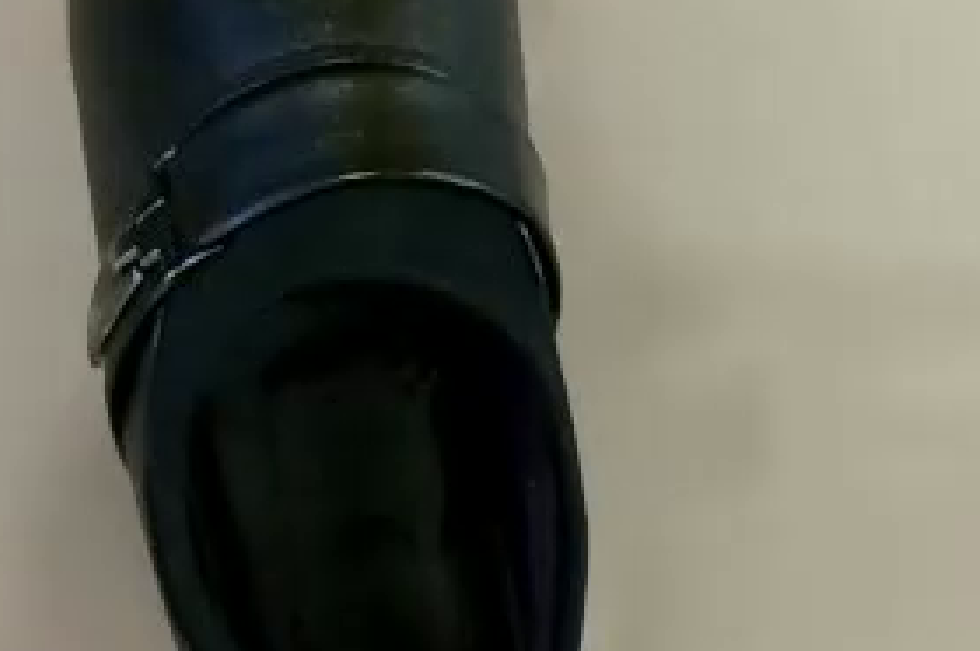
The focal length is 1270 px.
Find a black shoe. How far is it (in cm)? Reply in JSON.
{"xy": [327, 292], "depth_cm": 18.5}
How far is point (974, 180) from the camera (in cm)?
30.7
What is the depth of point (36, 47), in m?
0.245
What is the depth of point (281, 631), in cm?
20.9
